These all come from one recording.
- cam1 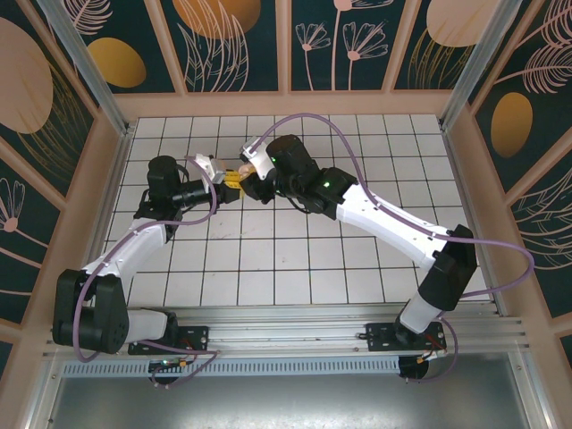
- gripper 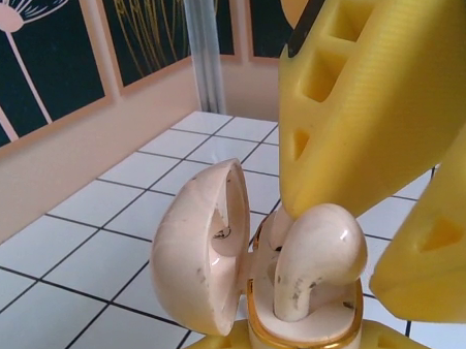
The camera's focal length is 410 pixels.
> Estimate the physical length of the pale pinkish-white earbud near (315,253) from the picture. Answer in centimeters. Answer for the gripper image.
Roughly 2 cm
